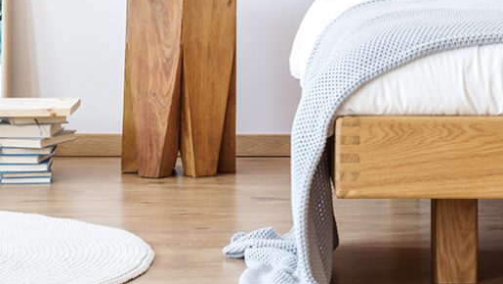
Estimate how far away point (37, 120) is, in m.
3.238
